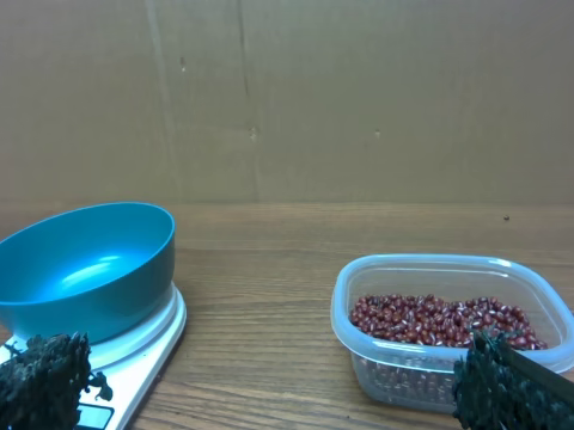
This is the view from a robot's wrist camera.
* **pixel column 565, row 81 range from camera (cm):** 50.9
* **pixel column 104, row 287 range from camera (cm):** 28.0
* **pixel column 329, row 290 range from camera (cm):** 42.3
* **pixel column 451, row 286 range from camera (cm):** 33.6
